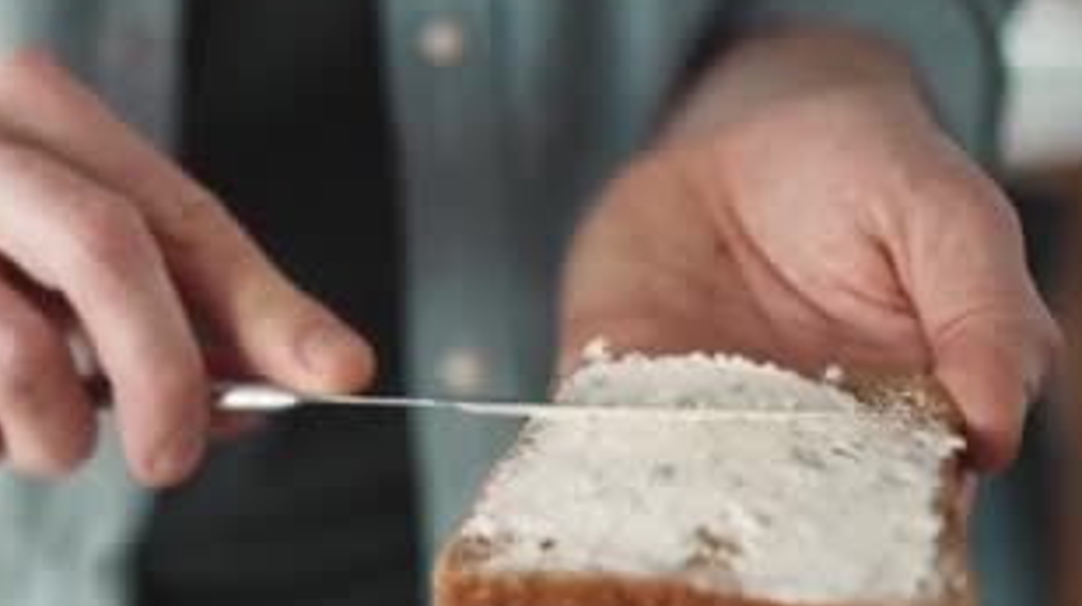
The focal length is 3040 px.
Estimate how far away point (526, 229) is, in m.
0.76
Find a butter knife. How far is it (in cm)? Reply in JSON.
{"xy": [526, 411], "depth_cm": 64.1}
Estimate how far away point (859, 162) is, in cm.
61.0
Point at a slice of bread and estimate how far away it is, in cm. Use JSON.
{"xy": [723, 513], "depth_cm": 59.9}
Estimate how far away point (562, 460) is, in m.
0.62
